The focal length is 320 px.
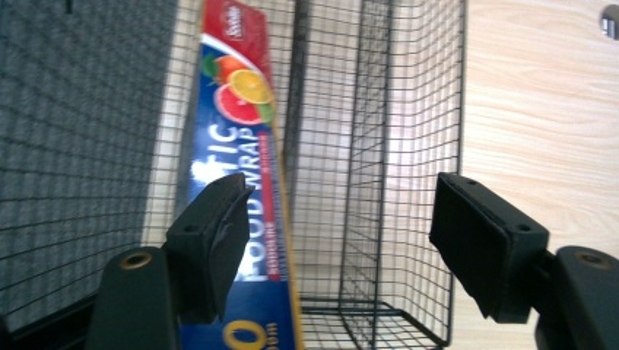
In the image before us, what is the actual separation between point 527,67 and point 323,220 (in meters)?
0.32

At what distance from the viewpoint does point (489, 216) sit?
2.86 inches

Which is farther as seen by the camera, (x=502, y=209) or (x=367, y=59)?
(x=367, y=59)

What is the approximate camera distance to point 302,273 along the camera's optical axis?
1.103 feet

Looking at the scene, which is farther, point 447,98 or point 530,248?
point 447,98

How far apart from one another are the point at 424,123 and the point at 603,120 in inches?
9.96

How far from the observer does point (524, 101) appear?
38.9 cm

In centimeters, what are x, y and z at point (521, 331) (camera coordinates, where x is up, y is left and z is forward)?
(-18.4, -24.9, 36.9)

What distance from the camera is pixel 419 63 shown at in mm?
368

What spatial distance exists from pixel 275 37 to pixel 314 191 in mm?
173

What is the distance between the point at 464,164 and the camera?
371 mm

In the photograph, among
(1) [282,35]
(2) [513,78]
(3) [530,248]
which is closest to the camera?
(3) [530,248]

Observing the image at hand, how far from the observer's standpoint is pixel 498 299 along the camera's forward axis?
69 mm

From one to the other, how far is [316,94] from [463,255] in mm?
288

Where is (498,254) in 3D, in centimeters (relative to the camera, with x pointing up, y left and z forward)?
(-1.7, -4.1, 6.8)

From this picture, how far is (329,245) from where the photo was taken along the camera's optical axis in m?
0.34

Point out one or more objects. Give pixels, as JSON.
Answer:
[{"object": "food wrap box", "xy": [238, 168]}]

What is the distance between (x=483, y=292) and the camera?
2.95 inches
